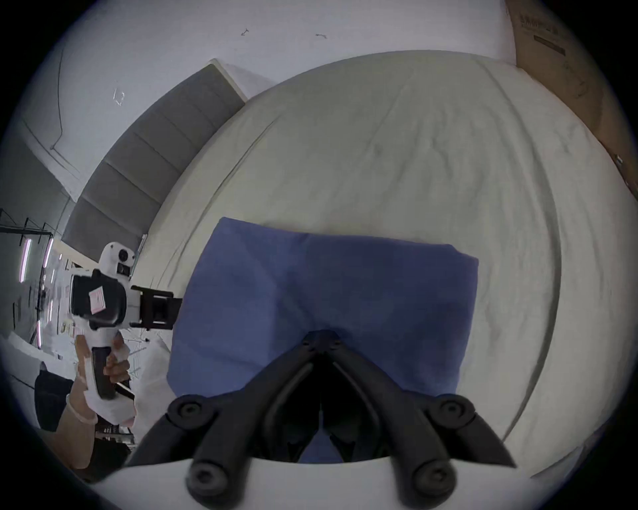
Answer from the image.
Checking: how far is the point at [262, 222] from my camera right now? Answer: 0.220 meters
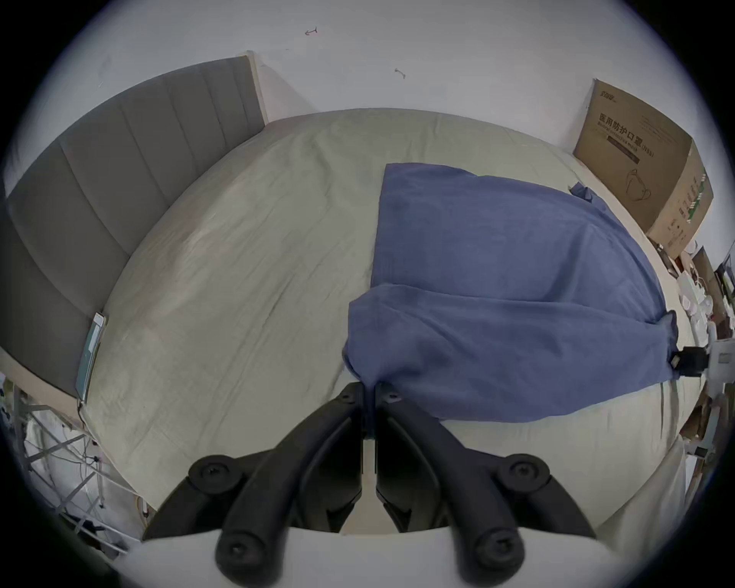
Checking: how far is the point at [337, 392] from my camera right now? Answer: 0.150 meters
